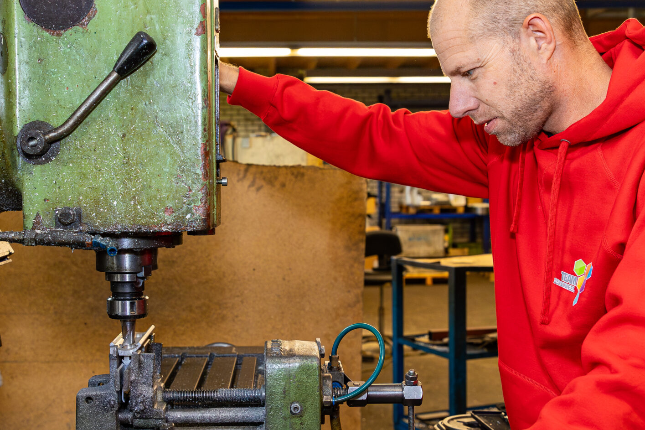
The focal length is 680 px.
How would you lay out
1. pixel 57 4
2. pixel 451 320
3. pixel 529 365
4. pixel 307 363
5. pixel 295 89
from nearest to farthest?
pixel 57 4 < pixel 307 363 < pixel 529 365 < pixel 295 89 < pixel 451 320

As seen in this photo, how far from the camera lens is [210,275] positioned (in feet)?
6.78

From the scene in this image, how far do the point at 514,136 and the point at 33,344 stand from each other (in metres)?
1.57

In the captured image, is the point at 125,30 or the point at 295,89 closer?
the point at 125,30

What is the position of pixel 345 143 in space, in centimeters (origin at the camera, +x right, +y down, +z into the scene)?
(5, -14, 138)

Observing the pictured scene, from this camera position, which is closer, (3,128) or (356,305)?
(3,128)

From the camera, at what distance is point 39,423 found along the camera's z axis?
2001mm

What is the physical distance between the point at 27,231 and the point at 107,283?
1.27 m

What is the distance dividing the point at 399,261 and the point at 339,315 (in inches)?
33.6

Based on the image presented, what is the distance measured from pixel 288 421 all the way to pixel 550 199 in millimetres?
512

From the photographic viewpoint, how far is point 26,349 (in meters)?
1.99

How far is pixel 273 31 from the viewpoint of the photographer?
635cm

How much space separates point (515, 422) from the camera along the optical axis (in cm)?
114

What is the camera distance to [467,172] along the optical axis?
1373 millimetres

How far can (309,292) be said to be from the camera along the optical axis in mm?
2117

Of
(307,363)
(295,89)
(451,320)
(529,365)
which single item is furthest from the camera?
(451,320)

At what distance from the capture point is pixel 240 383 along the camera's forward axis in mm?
1087

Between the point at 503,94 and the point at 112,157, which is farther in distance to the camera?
the point at 503,94

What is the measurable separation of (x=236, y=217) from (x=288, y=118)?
2.58 ft

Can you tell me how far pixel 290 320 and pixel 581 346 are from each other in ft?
4.34

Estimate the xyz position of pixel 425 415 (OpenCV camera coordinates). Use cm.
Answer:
(40, 78, 264)

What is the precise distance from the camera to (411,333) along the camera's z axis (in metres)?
3.63

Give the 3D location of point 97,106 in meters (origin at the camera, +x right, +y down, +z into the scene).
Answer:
(-0.26, -0.13, 0.78)
